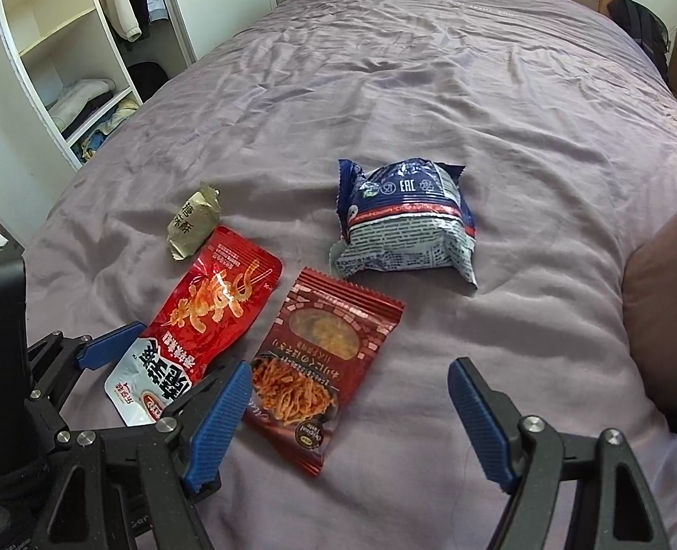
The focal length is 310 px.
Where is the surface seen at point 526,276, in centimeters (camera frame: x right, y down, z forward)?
(10.1, 0.0, 14.4)

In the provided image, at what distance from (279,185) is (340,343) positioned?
0.117m

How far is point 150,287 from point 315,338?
0.420ft

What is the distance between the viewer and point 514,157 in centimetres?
17.7

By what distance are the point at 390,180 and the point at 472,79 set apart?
22.8 centimetres

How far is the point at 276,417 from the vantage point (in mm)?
118

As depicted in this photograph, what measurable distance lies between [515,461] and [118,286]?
24.9 centimetres

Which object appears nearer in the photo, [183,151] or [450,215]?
[450,215]

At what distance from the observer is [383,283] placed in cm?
15.8

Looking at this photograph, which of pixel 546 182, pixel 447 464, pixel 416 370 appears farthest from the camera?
pixel 546 182

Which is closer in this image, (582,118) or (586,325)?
(586,325)

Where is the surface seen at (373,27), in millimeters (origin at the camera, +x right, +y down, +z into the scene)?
(59, -459, 431)

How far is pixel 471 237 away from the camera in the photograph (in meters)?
0.156

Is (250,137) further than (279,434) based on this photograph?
Yes

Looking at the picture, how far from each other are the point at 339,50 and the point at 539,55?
1.084 feet

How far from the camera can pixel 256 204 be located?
199mm

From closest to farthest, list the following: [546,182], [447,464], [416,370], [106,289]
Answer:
[447,464] < [416,370] < [546,182] < [106,289]

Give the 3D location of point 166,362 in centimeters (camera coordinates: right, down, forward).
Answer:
(-9.8, 4.9, 15.0)

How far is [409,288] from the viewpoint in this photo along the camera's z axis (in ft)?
0.504

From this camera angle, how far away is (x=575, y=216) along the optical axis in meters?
0.154

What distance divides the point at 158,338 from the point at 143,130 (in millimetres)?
370

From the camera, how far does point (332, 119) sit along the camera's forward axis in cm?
24.9

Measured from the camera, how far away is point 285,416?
118 mm
